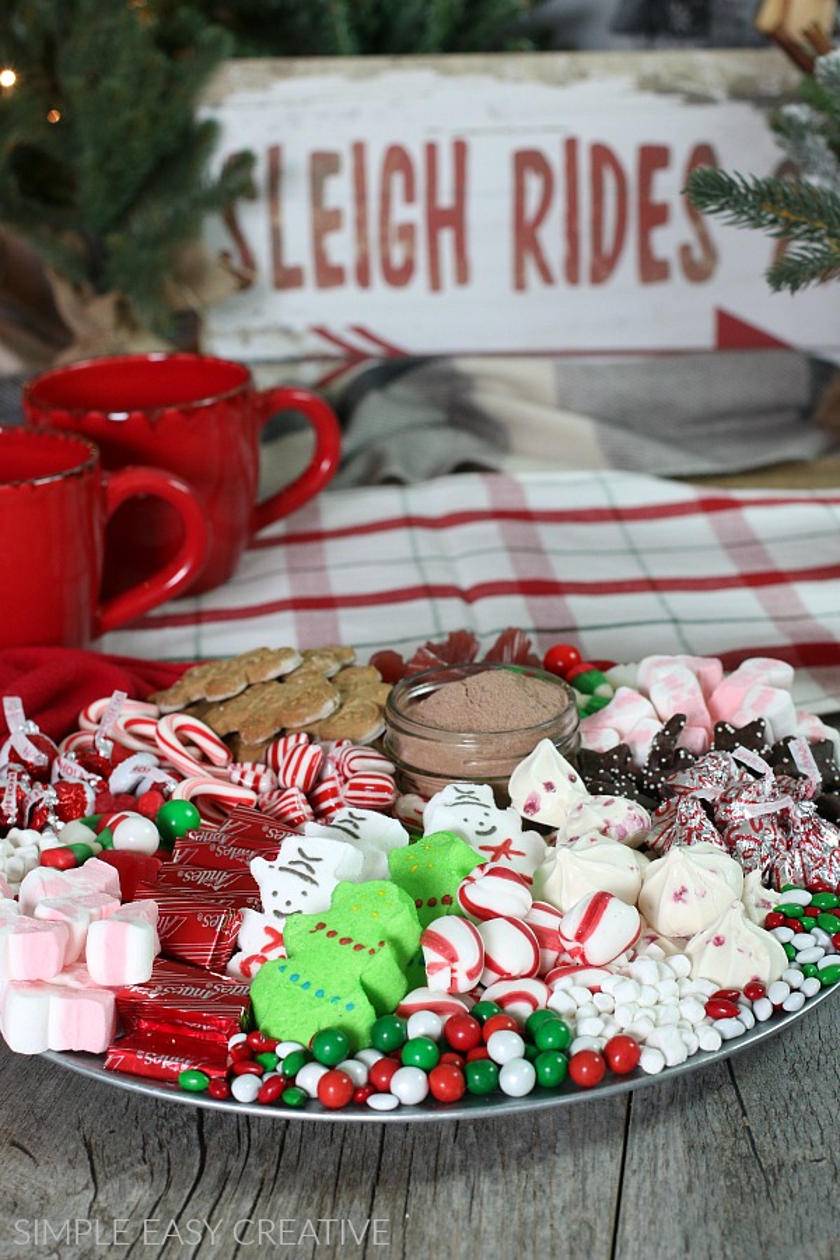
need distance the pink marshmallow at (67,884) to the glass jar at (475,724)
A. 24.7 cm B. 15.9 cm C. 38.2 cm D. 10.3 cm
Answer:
B.
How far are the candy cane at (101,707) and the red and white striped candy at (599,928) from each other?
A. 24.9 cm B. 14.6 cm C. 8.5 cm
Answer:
A.
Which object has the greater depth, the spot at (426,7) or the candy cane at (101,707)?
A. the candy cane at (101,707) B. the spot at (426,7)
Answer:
B.
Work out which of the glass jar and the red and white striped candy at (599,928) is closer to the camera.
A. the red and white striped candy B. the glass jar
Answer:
A.
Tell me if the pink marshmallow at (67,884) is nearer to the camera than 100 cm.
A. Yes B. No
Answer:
A.
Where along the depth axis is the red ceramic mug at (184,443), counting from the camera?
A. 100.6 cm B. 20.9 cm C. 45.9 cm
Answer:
A.
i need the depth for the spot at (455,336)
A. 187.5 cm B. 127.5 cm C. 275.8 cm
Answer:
B.
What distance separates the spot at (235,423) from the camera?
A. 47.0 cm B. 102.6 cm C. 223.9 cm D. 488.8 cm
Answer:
B.
